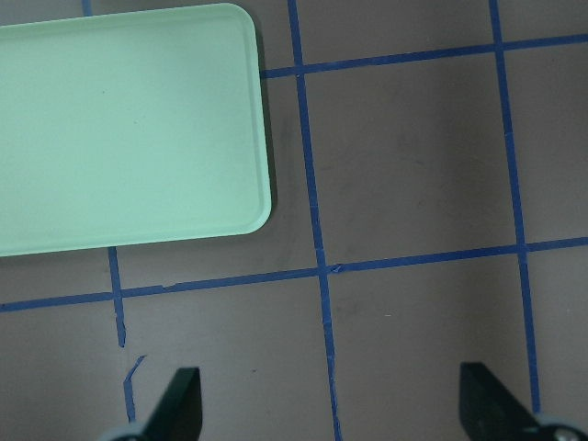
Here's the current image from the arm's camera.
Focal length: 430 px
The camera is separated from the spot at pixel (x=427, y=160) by 50.4 cm.
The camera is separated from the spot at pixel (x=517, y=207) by 50.5 cm.
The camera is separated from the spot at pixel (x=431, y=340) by 50.9 cm.
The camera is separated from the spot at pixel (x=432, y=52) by 50.0 cm.
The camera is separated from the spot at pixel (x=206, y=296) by 50.9 cm.
